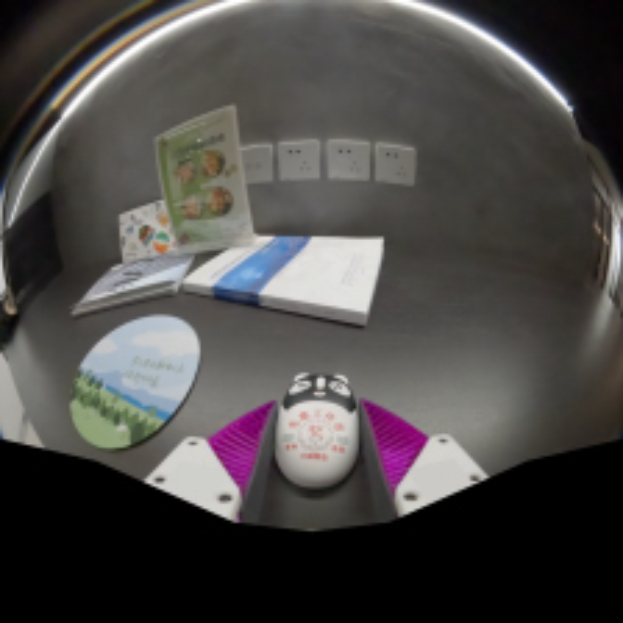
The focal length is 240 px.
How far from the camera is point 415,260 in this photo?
46.4 cm

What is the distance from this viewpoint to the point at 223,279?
35.6 cm

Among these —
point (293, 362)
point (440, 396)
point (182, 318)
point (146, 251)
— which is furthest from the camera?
point (146, 251)

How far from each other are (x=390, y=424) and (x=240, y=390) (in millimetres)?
150

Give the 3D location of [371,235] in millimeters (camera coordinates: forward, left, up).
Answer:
(521, -134, 171)

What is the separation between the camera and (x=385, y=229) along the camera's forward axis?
1.671 ft

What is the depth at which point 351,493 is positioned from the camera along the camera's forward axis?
13.4 centimetres

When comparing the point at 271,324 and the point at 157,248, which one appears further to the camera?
the point at 157,248

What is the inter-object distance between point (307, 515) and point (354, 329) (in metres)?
0.212

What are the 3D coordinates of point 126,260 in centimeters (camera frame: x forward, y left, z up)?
(52.7, 52.6, 14.4)

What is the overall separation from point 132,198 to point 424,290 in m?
0.774

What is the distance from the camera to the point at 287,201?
1.633 feet

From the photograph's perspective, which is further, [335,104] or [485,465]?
[335,104]

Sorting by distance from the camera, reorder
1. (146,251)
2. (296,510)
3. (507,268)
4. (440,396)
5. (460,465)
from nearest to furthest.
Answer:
(460,465)
(296,510)
(440,396)
(507,268)
(146,251)

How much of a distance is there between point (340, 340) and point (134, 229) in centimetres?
62.6

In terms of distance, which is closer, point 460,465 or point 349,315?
point 460,465

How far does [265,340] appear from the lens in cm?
27.7

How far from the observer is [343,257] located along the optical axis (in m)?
0.398

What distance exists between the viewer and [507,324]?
27.7 cm

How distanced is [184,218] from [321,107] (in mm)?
384

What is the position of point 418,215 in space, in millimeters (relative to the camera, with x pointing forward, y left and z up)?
(480, -239, 214)

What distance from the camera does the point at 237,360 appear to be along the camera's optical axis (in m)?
0.252
